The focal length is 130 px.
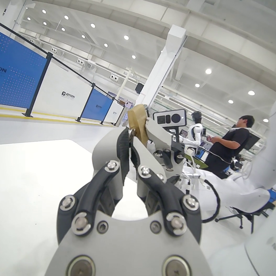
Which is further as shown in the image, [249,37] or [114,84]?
[114,84]

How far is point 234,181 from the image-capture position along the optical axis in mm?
451

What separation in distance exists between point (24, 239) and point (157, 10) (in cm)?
648.5

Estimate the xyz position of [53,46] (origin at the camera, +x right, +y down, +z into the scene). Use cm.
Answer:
(-467.2, -509.1, 649.4)

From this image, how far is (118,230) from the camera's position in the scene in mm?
65

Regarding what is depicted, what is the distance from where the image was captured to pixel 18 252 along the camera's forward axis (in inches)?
7.14

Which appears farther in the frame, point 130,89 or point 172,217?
point 130,89

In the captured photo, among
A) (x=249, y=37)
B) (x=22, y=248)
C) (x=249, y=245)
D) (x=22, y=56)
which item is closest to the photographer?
(x=22, y=248)

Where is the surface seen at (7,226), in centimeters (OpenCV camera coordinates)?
(-25.2, 17.3, 20.5)

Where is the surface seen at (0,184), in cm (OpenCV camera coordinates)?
(-33.7, 11.4, 26.7)

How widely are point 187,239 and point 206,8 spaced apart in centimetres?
673.8

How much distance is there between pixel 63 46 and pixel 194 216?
933.1cm

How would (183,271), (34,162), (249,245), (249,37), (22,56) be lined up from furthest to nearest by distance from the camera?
(249,37) → (22,56) → (34,162) → (249,245) → (183,271)

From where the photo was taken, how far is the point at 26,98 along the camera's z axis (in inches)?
78.01

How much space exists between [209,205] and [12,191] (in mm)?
598

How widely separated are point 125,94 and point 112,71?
149.6cm

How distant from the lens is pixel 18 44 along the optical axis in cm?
150.7

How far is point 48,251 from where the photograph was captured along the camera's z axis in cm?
21.4

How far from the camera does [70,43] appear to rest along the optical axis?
21.866ft

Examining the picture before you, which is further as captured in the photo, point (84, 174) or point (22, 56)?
point (22, 56)

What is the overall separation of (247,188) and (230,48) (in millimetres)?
5570

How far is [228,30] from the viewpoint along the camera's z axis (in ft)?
13.17

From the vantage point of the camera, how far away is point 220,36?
4.07 m
